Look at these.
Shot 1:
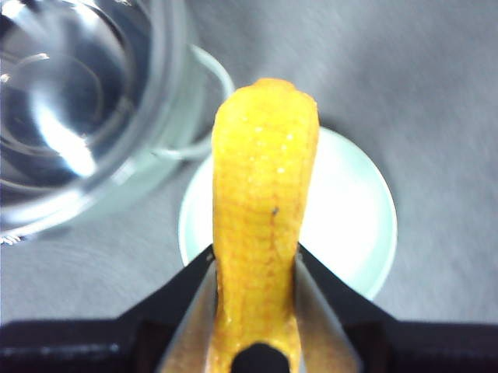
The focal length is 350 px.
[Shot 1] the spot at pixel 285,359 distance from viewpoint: 8.4 centimeters
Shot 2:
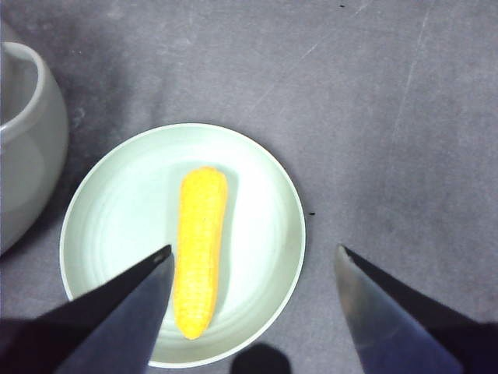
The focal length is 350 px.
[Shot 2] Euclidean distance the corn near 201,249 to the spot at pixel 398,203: 18.6 centimeters
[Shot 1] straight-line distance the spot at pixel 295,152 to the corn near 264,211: 1.9 centimeters
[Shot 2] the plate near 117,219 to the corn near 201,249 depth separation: 4.2 centimeters
